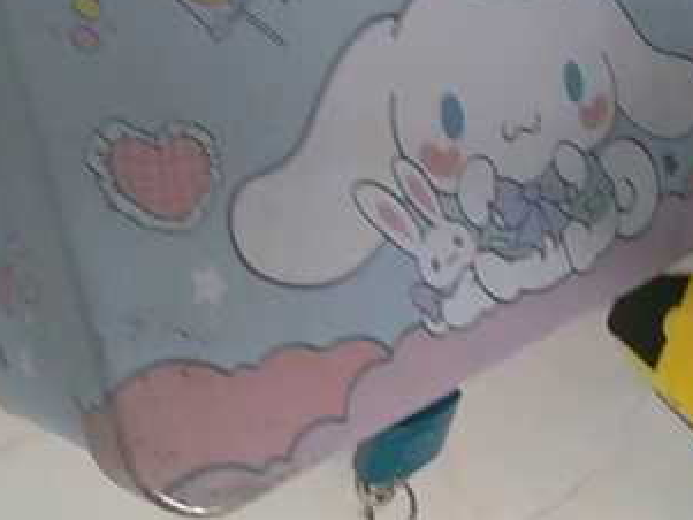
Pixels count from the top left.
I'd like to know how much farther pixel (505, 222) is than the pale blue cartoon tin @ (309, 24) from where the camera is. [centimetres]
2.8 centimetres
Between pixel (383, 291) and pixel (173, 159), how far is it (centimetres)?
4.2 centimetres
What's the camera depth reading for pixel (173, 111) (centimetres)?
12.4 centimetres
